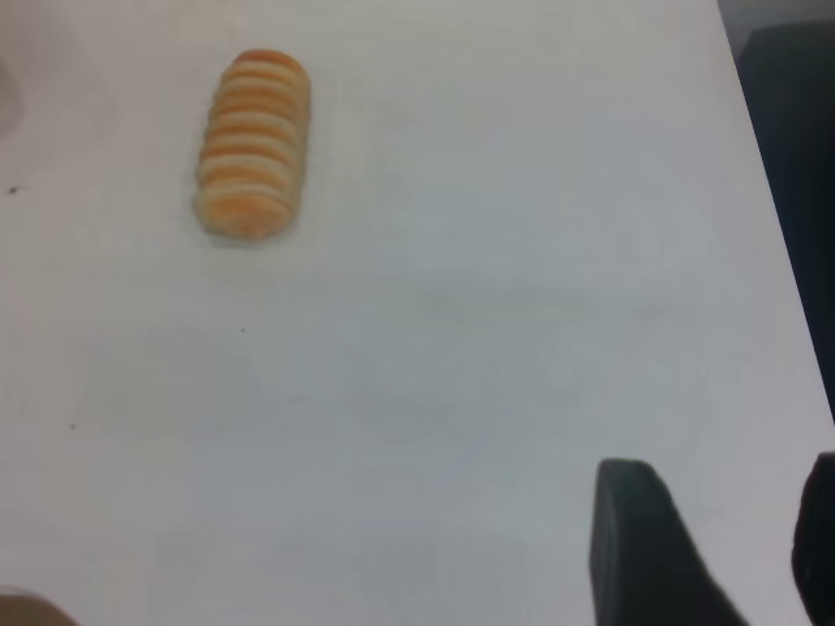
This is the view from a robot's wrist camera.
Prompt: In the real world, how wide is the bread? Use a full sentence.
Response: To fit around the bread, the fingers should spread 66 mm.

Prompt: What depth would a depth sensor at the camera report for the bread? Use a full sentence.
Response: Looking through the camera, the bread is about 495 mm away.

